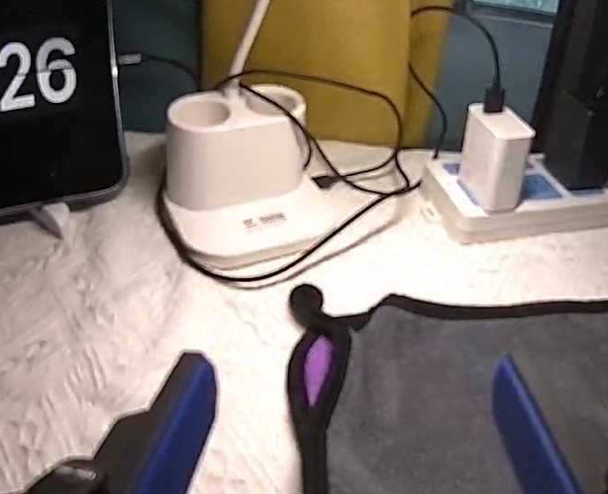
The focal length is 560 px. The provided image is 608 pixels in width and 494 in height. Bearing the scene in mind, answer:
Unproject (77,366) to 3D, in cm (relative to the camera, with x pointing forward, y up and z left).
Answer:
(26.4, -6.1, 11.6)

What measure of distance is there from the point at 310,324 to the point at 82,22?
9.81 inches

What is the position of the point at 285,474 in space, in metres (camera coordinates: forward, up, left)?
(0.229, -0.098, 0.009)

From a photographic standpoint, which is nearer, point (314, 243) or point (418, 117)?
point (314, 243)

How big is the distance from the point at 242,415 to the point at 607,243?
0.951 feet

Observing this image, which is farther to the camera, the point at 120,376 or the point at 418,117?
the point at 418,117

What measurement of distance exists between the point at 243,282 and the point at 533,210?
20.0 centimetres

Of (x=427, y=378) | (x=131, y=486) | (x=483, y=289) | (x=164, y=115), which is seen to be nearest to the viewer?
(x=131, y=486)

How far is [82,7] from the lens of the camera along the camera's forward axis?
1.095 ft

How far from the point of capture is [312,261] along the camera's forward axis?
0.340 meters

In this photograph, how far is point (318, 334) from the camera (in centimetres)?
28.9

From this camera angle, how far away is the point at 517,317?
0.297 meters

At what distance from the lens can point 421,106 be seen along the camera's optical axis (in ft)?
1.326

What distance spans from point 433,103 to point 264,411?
0.272 meters

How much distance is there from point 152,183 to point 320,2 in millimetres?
172

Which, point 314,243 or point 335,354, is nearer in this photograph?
point 335,354

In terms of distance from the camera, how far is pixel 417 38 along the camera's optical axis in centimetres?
36.0

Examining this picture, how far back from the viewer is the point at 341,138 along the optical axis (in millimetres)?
419

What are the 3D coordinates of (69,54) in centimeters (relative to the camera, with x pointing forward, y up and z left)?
(33.7, 12.7, 15.9)

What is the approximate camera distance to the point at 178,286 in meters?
0.314

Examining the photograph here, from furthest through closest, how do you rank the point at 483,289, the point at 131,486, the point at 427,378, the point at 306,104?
the point at 306,104
the point at 483,289
the point at 427,378
the point at 131,486

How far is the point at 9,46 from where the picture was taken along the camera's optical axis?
0.320 meters

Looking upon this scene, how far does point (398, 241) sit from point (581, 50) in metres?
0.304
